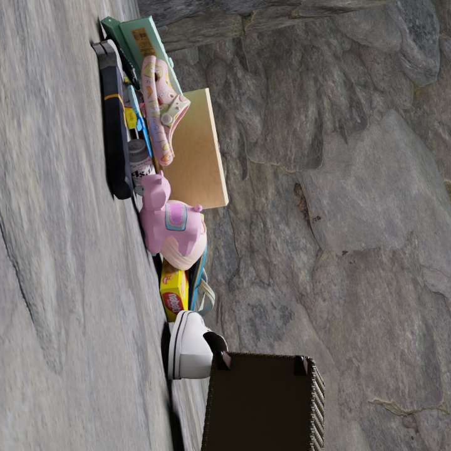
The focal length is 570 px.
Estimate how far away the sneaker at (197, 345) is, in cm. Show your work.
Edge pixels: (196, 311), (196, 379)
Real size across the line of sight ≈ 12.4 cm
Apparent size = 379 − 311 = 68 px
Distance = focal length × real size ÷ apparent size = 570 × 12.4 ÷ 68 = 103.9 cm
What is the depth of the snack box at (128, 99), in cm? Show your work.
Edge pixels: (126, 76), (132, 129)
Real size across the line of sight ≈ 11.3 cm
Apparent size = √((132 − 126)² + (129 − 76)²) = 53 px
Distance = focal length × real size ÷ apparent size = 570 × 11.3 ÷ 53 = 121.5 cm
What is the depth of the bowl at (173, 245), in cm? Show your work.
Edge pixels: (188, 205), (179, 269)
Real size across the line of sight ≈ 13.2 cm
Apparent size = √((188 − 179)² + (269 − 205)²) = 65 px
Distance = focal length × real size ÷ apparent size = 570 × 13.2 ÷ 65 = 115.8 cm
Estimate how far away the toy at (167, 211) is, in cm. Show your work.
Edge pixels: (158, 173), (158, 253)
Real size across the line of sight ≈ 14.4 cm
Apparent size = 253 − 173 = 80 px
Distance = focal length × real size ÷ apparent size = 570 × 14.4 ÷ 80 = 102.6 cm
